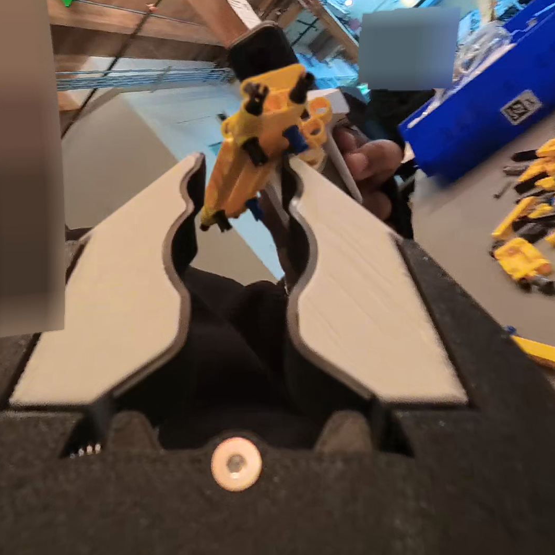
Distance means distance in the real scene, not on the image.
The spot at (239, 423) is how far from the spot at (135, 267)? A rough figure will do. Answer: 27 cm.
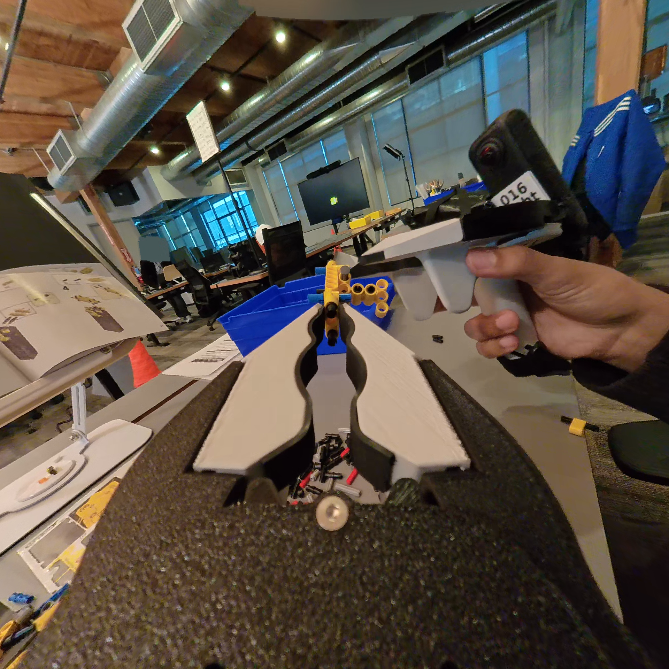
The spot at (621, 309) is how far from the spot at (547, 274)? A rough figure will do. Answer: 5 cm.
